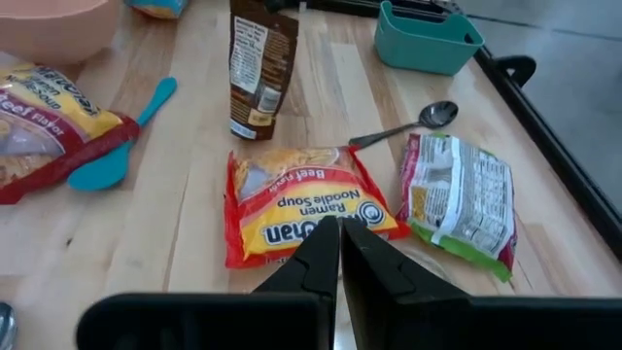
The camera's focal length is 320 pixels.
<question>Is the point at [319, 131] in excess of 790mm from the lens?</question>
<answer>nope</answer>
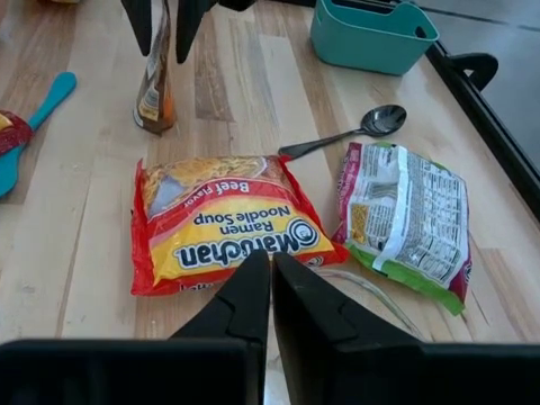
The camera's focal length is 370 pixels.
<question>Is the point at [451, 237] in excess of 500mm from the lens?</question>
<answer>nope</answer>
